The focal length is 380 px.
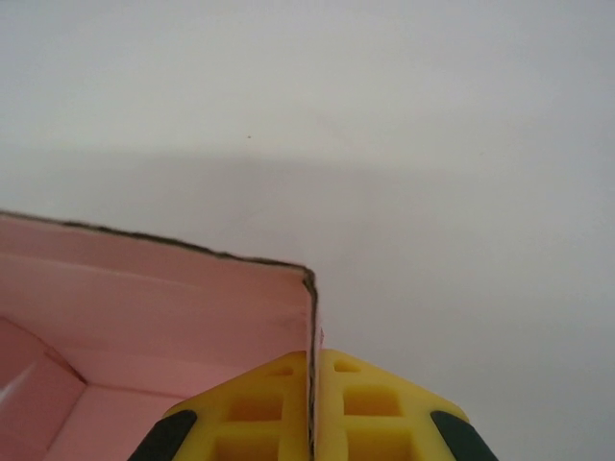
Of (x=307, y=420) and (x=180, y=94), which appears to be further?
(x=180, y=94)

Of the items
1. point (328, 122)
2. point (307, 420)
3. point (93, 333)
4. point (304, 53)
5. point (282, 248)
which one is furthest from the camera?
point (304, 53)

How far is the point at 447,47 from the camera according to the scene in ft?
1.10

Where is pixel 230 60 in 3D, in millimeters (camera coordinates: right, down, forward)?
(-76, -163, 357)

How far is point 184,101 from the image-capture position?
13.13 inches

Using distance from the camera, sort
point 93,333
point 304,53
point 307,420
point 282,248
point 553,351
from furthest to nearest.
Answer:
1. point 304,53
2. point 282,248
3. point 553,351
4. point 93,333
5. point 307,420

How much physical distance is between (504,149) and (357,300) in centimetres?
15.8

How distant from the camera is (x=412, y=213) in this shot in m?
0.25

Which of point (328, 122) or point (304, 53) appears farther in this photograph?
point (304, 53)

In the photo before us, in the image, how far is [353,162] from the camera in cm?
28.0

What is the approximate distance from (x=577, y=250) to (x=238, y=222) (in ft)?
0.71

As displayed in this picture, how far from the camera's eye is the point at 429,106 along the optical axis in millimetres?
301

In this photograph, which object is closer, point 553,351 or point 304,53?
point 553,351

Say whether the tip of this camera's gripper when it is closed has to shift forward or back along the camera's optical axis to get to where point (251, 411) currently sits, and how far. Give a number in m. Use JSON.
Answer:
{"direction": "back", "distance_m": 0.021}

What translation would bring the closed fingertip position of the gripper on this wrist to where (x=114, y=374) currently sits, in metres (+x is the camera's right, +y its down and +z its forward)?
(-0.100, 0.038, 0.095)

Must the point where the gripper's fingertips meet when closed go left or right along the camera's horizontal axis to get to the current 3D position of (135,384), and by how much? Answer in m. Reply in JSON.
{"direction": "left", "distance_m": 0.092}

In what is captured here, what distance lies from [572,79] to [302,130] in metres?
0.22

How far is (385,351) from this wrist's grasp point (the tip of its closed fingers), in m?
0.13

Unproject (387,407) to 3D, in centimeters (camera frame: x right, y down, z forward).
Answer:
(1.5, 3.4, 7.0)

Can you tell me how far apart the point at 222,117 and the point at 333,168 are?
0.11 metres

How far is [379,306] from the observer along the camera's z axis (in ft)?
0.73

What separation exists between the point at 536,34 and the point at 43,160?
17.49 inches

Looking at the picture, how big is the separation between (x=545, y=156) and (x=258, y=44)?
272 mm

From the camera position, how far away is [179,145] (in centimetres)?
30.6

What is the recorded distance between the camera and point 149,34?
394 mm

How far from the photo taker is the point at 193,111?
12.81 inches

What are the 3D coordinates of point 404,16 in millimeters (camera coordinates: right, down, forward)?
(92, -209, 364)
